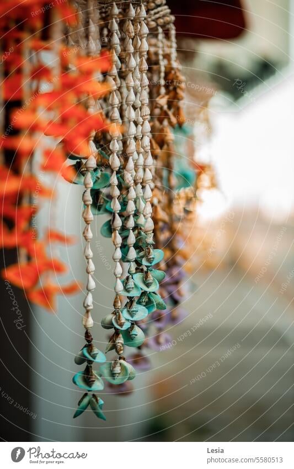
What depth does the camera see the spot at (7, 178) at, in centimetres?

58.1 centimetres.

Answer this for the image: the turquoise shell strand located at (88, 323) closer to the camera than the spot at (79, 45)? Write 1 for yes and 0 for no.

1

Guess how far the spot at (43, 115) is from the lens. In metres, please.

0.581 metres.

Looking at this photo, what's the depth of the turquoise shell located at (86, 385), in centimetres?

46.1 centimetres.

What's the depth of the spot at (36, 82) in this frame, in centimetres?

58.3 centimetres.

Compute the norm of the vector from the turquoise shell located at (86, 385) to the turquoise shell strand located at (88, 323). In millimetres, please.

47 millimetres.

